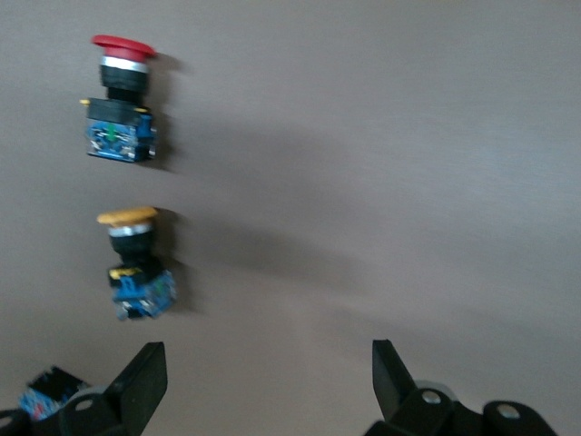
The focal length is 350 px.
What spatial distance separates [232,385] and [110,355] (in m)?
0.110

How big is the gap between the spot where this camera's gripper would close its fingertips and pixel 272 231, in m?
0.109

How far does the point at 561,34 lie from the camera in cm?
21.3

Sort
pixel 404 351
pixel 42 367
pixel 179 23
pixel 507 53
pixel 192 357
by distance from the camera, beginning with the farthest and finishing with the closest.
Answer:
pixel 42 367, pixel 192 357, pixel 404 351, pixel 179 23, pixel 507 53

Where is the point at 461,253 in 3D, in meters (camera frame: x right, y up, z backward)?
(0.118, -0.024, -0.244)

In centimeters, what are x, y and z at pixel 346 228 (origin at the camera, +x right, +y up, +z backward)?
(3.8, -0.6, -25.2)

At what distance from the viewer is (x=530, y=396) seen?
0.256m

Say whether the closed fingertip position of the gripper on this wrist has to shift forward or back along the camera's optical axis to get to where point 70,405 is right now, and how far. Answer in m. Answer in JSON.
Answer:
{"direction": "back", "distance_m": 0.062}

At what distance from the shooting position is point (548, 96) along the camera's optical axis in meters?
0.220

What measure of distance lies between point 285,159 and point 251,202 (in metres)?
0.040

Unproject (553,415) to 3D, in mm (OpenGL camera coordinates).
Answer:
(192, -144, -257)

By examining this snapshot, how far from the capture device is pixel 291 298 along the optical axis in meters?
0.267

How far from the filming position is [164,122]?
0.840ft

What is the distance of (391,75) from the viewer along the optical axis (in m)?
0.230

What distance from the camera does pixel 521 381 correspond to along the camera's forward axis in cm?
25.5

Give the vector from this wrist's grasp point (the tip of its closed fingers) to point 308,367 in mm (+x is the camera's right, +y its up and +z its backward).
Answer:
(23, -57, -112)

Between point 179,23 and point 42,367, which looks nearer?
point 179,23

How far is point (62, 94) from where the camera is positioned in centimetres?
26.2

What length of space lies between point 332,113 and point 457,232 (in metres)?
0.119

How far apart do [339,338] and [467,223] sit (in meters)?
0.125

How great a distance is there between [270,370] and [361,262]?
0.115 meters

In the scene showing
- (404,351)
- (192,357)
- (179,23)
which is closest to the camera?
(179,23)

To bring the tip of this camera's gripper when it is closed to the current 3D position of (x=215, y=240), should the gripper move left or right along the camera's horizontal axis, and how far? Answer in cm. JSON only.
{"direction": "left", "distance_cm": 4.8}

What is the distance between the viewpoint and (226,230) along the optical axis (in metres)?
0.265

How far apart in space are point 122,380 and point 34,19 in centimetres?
27.6

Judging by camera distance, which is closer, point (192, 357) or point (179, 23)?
point (179, 23)

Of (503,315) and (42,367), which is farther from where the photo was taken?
(42,367)
